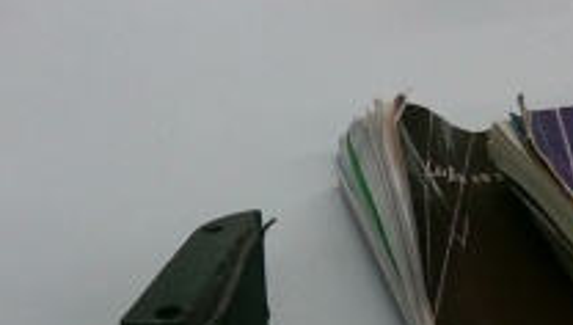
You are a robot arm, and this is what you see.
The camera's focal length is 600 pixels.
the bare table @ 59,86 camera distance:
8.5 inches.
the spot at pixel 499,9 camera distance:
9.5 inches.
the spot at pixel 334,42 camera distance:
9.0 inches.
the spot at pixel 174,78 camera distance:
8.5 inches.
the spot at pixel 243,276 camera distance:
3.4 inches.
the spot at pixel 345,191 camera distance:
6.4 inches.
